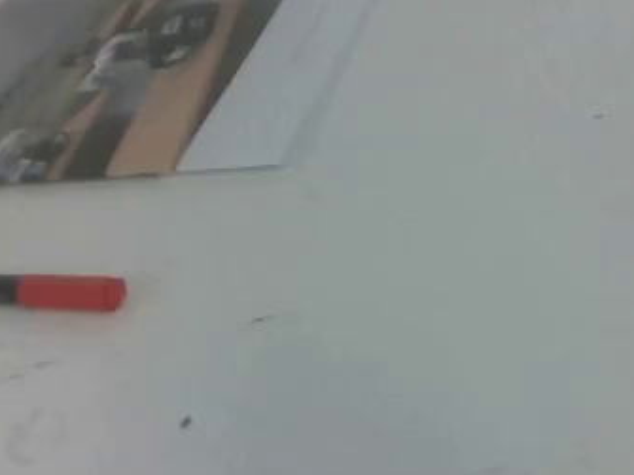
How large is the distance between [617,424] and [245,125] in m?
0.198

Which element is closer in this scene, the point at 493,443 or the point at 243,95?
the point at 493,443

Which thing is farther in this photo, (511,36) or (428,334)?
(511,36)

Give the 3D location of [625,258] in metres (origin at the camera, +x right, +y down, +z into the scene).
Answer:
(0.076, 0.005, 0.283)

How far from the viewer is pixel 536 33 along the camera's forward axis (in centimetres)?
38.6

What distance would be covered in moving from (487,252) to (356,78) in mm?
118

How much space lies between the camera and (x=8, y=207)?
1.322 ft

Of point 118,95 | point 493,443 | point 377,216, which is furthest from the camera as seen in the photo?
point 118,95

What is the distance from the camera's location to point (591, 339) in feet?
0.850

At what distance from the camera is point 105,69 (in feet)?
1.541

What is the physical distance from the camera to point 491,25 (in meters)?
0.401

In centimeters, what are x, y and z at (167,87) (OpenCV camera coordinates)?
(-5.6, -5.6, 43.8)

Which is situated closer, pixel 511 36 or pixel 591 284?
pixel 591 284

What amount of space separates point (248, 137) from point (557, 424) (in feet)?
0.592

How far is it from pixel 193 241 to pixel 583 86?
0.128 metres

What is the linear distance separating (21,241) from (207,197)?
0.065 m

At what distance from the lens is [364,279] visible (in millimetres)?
306

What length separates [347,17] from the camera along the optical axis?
0.437 m

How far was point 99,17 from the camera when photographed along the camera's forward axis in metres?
0.516

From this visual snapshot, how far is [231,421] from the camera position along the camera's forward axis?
276 mm

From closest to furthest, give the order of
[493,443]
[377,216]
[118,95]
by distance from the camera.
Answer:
[493,443] → [377,216] → [118,95]

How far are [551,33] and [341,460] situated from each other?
7.45 inches

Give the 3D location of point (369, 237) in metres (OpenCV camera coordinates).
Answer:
(0.015, 0.000, 0.320)
